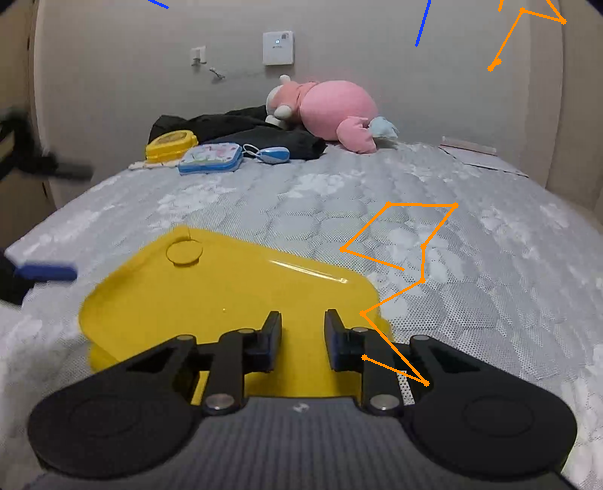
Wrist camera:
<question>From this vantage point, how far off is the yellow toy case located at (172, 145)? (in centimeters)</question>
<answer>The yellow toy case located at (172, 145) is at a depth of 69.6 centimeters.</answer>
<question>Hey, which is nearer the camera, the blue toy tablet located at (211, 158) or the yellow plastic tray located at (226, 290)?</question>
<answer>Of the yellow plastic tray located at (226, 290) and the blue toy tablet located at (211, 158), the one nearer the lens is the yellow plastic tray.</answer>
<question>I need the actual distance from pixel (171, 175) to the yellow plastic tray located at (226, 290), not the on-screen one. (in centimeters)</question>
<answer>The 3D distance between pixel (171, 175) and the yellow plastic tray located at (226, 290) comes to 58.0 centimeters.</answer>
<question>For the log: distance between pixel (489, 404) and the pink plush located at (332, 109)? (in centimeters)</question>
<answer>As the crow flies, pixel (489, 404) to the pink plush located at (332, 109) is 90.5 centimeters.</answer>
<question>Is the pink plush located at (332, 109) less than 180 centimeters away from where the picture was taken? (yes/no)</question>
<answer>yes</answer>
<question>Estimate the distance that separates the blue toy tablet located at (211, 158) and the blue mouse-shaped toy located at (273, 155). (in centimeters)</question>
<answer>Measured in 3D, the distance from the blue toy tablet located at (211, 158) to the blue mouse-shaped toy located at (273, 155) is 15.2 centimeters.</answer>
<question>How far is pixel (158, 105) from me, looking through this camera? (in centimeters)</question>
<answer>The scene depth at pixel (158, 105) is 116.5 centimeters.</answer>
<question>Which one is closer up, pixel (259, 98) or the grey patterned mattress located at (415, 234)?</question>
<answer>Looking at pixel (259, 98) and the grey patterned mattress located at (415, 234), the camera sits closer to the grey patterned mattress located at (415, 234).</answer>
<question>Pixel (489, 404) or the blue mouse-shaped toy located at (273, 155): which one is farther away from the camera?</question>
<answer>When pixel (489, 404) and the blue mouse-shaped toy located at (273, 155) are compared by camera distance, the farther is the blue mouse-shaped toy located at (273, 155).</answer>
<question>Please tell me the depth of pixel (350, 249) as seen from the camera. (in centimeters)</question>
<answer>In camera coordinates, pixel (350, 249) has a depth of 35.6 centimeters.</answer>
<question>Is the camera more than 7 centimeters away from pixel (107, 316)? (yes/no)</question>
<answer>yes</answer>
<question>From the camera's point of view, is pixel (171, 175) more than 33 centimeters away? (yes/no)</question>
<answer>yes</answer>
